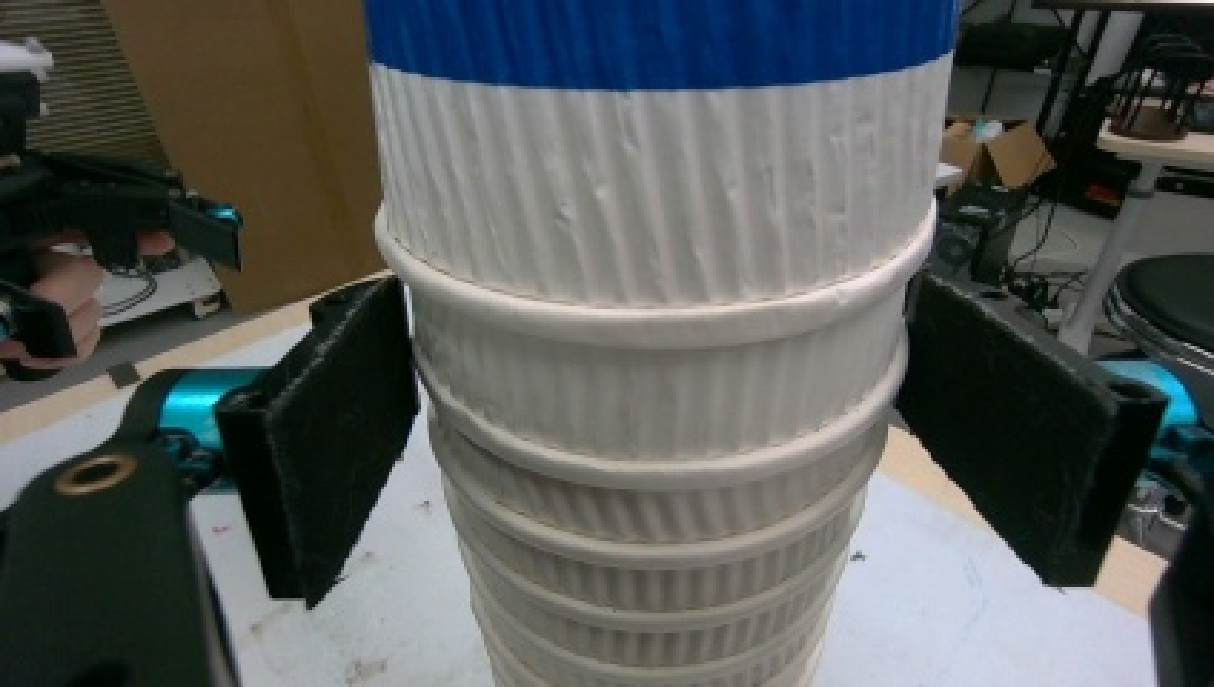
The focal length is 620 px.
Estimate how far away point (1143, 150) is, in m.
1.04
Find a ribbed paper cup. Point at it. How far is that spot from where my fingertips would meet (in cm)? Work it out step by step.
Where the fingertips would meet: at (655, 390), depth ≈ 11.2 cm
Ribbed paper cup: at (651, 153), depth ≈ 5.2 cm
Ahead = object depth − fingertip depth = 5.2 − 11.2 = -6.0 cm
Right of the fingertips ≈ -0.5 cm
Down from the fingertips ≈ -2.4 cm
Total distance = √(ahead² + right² + down²) = √((-6.0)² + (-0.5)² + (-2.4)²) = 6.5 cm
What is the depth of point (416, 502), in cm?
43.1
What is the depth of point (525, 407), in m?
0.07
